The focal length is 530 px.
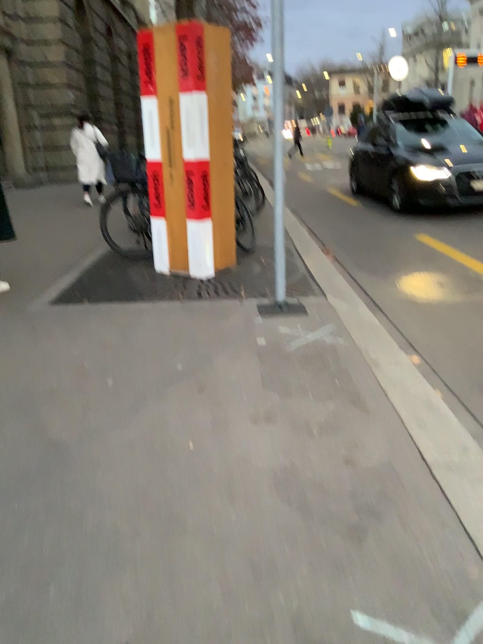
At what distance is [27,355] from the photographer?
3109 mm

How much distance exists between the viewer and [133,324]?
11.7 ft

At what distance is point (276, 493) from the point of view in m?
1.84

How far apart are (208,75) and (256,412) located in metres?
3.15

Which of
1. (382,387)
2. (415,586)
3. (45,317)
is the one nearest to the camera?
(415,586)

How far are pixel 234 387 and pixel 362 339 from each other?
102cm

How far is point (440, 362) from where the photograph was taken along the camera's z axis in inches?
121

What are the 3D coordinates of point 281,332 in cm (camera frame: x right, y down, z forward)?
(26, 11, 336)

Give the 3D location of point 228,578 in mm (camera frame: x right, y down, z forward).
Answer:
(-32, 734, 1487)

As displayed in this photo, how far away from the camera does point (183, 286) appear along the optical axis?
14.6ft

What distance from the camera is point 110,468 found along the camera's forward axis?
1.99 m

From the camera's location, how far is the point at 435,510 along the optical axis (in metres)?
1.75

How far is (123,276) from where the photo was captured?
4789mm

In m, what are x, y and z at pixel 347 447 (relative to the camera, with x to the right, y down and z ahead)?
(0.42, 0.52, 2.10)

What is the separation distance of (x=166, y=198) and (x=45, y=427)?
2.75m

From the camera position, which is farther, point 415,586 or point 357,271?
point 357,271

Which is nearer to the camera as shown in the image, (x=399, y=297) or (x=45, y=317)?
(x=45, y=317)

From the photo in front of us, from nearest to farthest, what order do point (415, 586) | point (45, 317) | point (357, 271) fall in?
point (415, 586)
point (45, 317)
point (357, 271)

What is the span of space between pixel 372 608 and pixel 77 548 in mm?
862

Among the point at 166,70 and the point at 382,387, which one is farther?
the point at 166,70

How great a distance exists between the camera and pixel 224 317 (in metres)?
3.66

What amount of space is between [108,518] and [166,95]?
3.56 metres

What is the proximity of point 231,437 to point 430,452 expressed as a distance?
0.78 m
